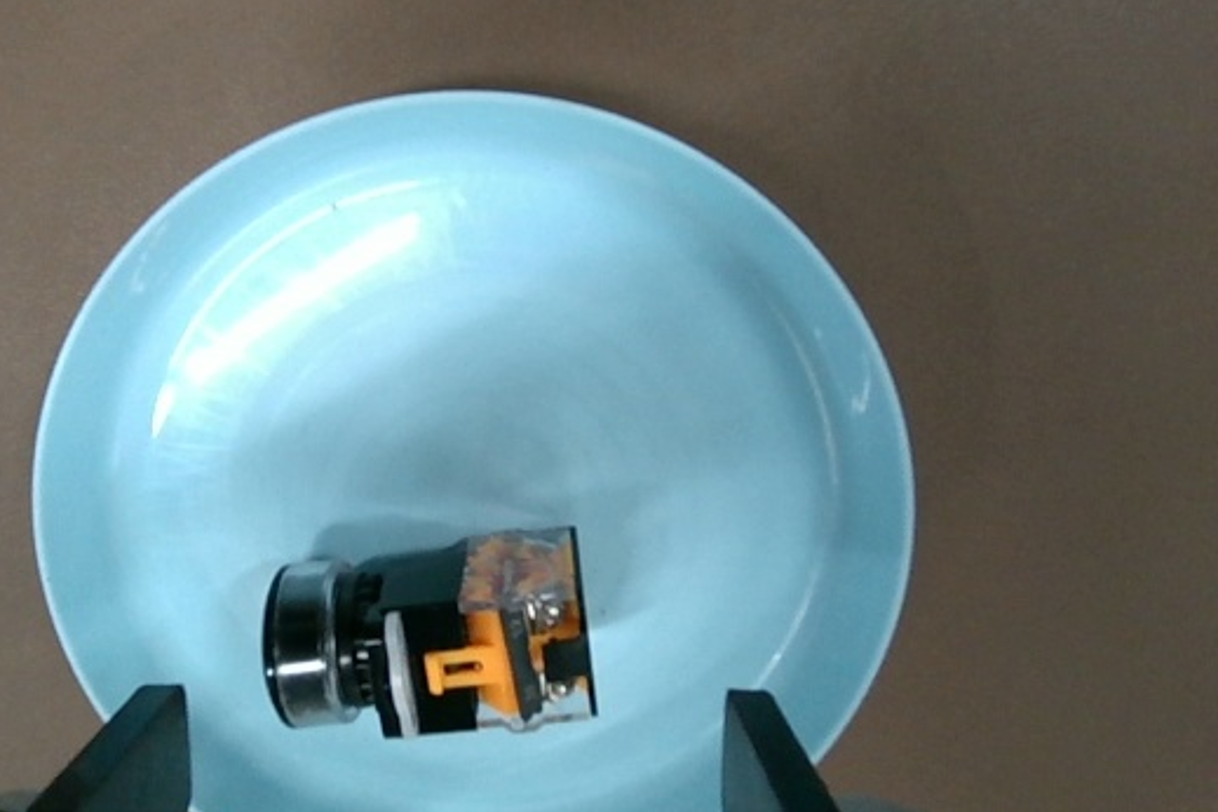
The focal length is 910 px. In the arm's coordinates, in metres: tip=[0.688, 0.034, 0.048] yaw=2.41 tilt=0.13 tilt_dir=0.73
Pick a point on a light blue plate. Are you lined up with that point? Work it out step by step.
Light blue plate: pixel (444, 315)
Spot straight below the gripper: (460, 695)
Offset right in the image ≈ -0.003 m
Offset up in the image ≈ 0.071 m
Image right, in the arm's axes = (cos(yaw), sin(yaw)) = (cos(2.41), sin(2.41)) = (-0.744, 0.668)
Image up, in the arm's axes = (-sin(yaw), cos(yaw)) = (-0.668, -0.744)
Move = offset right * image right + offset up * image up = -0.003 * (-0.744, 0.668) + 0.071 * (-0.668, -0.744) = (-0.045, -0.055) m
Goal = tip + move = (0.688, 0.034) + (-0.045, -0.055) = (0.643, -0.021) m
Distance to move = sqrt((-0.045)^2 + (-0.055)^2) = 0.071 m
Lined up (within 0.02 m)? 0.071 >= 0.02, so no
